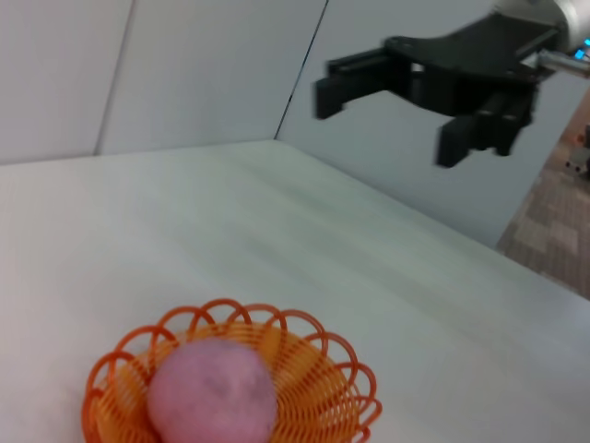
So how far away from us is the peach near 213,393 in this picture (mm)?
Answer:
252
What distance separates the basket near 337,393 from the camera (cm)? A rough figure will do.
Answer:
32
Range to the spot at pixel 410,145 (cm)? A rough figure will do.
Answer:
82
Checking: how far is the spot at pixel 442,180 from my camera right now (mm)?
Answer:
811
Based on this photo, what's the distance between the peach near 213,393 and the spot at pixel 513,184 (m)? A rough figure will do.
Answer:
0.64
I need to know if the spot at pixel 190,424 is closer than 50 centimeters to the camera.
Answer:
Yep.
